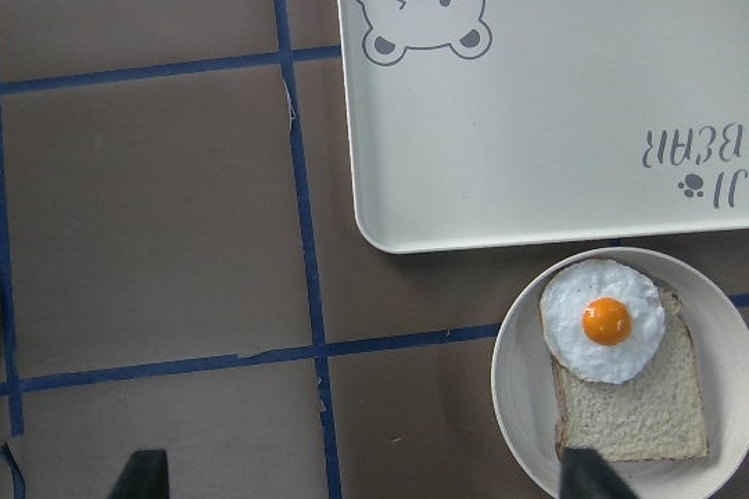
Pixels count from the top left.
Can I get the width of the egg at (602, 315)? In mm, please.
89 mm
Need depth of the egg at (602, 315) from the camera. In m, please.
0.466 m
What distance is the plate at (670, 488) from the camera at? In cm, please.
47.4 cm
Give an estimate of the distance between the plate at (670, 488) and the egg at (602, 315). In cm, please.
14.1 cm
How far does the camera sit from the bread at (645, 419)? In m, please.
0.474 m
